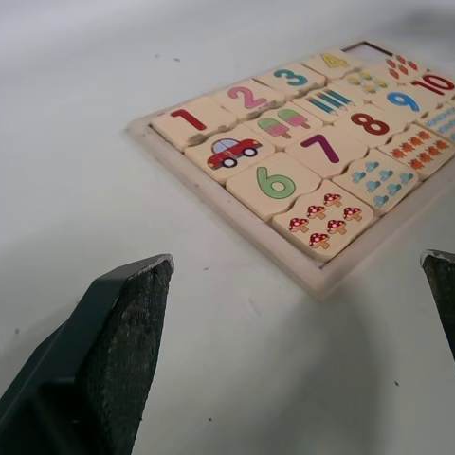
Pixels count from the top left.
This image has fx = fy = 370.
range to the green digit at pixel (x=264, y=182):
0.161 m
